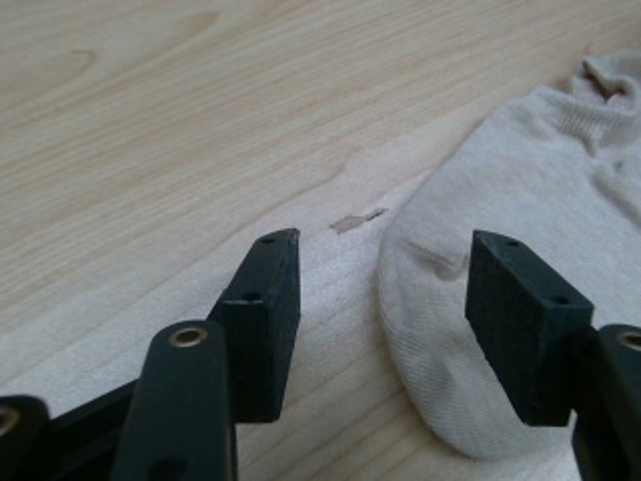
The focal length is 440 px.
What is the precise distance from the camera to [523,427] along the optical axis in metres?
0.093

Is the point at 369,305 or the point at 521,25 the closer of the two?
the point at 369,305

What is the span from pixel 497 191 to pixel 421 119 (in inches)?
1.69

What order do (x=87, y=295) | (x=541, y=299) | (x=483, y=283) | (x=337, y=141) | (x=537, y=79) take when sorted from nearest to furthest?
1. (x=541, y=299)
2. (x=483, y=283)
3. (x=87, y=295)
4. (x=337, y=141)
5. (x=537, y=79)

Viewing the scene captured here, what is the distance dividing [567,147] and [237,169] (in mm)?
117

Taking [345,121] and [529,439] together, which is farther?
[345,121]

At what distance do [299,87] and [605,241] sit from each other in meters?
0.119

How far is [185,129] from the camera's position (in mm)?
150

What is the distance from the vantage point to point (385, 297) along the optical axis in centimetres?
12.0

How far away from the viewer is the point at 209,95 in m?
0.158

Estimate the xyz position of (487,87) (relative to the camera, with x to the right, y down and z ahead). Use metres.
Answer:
(0.067, -0.061, 0.170)

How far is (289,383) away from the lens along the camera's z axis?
110 mm

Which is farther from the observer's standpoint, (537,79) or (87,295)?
(537,79)

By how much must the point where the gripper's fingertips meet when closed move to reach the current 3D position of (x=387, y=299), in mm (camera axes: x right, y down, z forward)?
(3, 9, 7)

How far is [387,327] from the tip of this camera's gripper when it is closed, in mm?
17

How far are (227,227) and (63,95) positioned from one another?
0.080 m

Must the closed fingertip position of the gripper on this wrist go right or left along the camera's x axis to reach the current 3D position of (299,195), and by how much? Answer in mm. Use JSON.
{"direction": "left", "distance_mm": 22}

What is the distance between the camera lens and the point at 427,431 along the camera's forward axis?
0.347 ft

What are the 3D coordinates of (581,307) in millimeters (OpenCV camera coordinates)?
(41, 10, 65)

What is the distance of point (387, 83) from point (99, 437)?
0.487 ft

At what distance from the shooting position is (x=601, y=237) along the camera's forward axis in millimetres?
137

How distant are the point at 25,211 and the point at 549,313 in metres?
0.139

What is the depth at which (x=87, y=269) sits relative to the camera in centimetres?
12.3

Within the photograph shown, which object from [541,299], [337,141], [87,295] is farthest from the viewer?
[337,141]

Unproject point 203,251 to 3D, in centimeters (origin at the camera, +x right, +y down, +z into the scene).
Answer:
(-3.4, 0.3, 12.7)

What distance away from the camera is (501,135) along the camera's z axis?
5.98 inches

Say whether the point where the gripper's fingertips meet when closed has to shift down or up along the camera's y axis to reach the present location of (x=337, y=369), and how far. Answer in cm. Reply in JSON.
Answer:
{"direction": "down", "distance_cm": 2.6}
